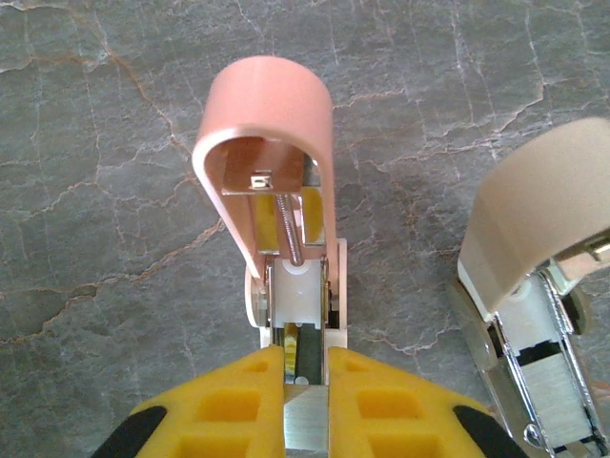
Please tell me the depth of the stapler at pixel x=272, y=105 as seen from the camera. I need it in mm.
54 millimetres
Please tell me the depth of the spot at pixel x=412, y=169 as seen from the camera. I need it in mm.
117 millimetres
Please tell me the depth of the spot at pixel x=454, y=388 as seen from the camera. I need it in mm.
121 millimetres
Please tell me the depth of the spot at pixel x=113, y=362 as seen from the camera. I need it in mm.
131 millimetres
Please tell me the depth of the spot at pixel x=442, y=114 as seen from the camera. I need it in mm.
115 millimetres
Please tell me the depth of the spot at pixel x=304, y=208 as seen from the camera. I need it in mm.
80 millimetres
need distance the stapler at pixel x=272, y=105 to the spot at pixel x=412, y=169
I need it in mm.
74 millimetres
